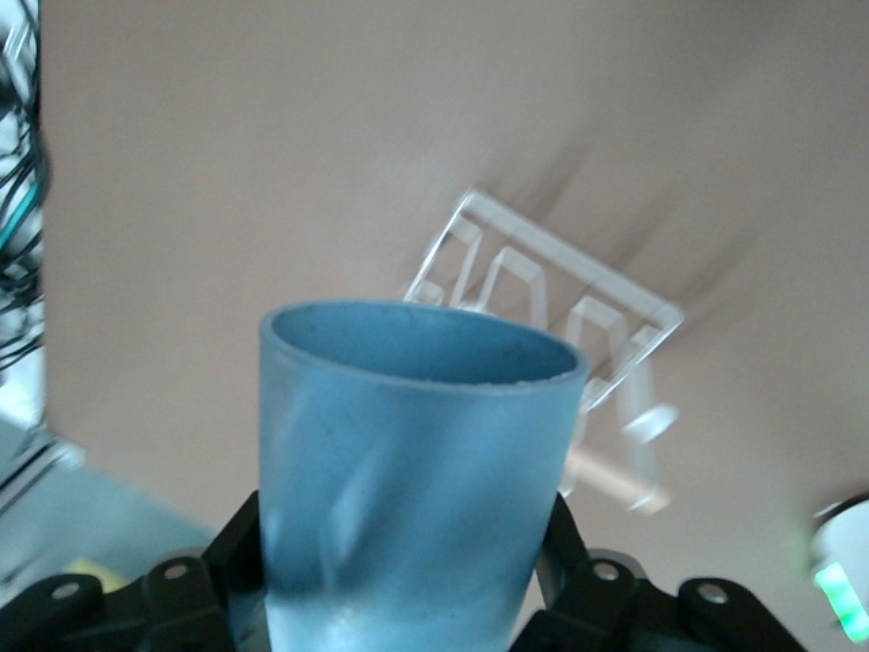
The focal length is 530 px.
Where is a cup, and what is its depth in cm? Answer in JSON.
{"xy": [409, 476], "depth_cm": 9.7}
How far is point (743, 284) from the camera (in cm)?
45.8
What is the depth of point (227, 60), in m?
0.448
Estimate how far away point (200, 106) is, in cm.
47.7
